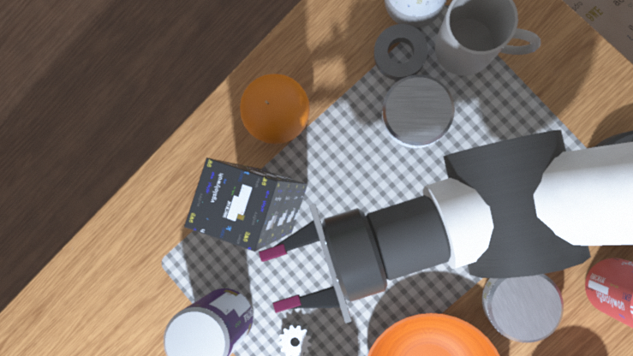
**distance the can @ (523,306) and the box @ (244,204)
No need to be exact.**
~348 millimetres

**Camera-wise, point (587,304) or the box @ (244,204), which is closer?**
the box @ (244,204)

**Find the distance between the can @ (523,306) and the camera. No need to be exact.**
~544 millimetres

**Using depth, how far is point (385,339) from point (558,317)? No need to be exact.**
~198 millimetres

